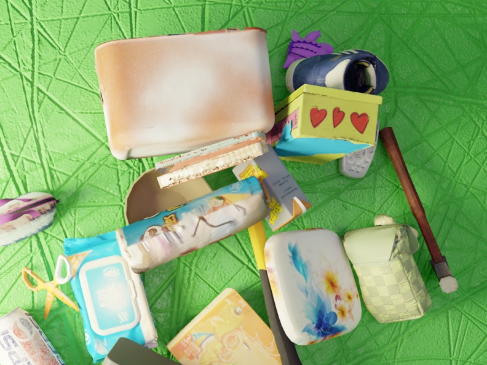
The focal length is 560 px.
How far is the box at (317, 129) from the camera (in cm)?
89.0
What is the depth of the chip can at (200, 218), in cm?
86.0
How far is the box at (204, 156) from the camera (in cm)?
85.9
